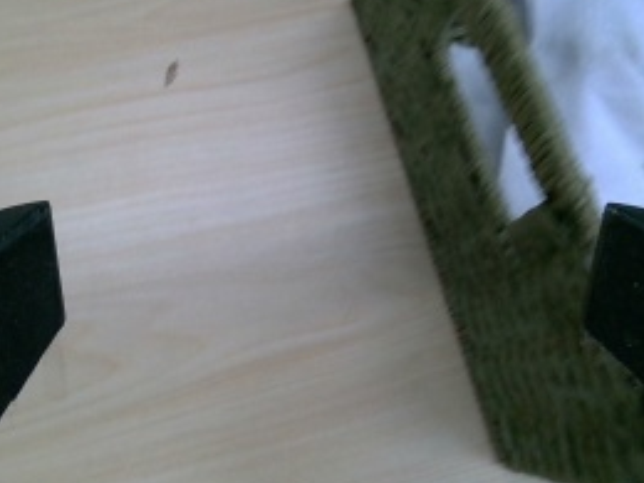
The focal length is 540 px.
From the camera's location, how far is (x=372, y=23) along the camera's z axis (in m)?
0.28

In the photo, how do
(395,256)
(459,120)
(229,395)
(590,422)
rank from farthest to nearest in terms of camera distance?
(395,256)
(229,395)
(459,120)
(590,422)

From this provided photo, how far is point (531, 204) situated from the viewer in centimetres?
23.5

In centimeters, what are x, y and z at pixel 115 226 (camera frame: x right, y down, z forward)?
(-10.2, -0.7, 25.9)

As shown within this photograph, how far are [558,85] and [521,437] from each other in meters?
0.15

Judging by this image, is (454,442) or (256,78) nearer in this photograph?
(454,442)

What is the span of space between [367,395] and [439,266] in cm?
6.9

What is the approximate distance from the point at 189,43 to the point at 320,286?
15.4cm

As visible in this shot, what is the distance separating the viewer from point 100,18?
29.1 centimetres

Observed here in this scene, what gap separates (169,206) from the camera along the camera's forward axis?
0.868 ft

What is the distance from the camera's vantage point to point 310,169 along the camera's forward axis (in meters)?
0.28

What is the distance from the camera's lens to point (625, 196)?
223mm

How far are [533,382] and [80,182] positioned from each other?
0.22m

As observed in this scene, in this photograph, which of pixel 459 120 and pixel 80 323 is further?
pixel 80 323

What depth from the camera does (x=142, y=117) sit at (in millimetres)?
276

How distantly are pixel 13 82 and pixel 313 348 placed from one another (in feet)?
0.70

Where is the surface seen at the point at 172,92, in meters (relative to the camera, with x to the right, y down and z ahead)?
(-0.081, -0.080, 0.282)

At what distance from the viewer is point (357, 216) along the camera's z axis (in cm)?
27.2

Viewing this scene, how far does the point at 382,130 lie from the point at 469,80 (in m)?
0.05

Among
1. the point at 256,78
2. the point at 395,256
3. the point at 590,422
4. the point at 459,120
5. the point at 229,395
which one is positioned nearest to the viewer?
the point at 590,422

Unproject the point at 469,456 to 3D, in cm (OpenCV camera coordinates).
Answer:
(6.5, 9.5, 24.7)

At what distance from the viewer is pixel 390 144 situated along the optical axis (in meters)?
0.28
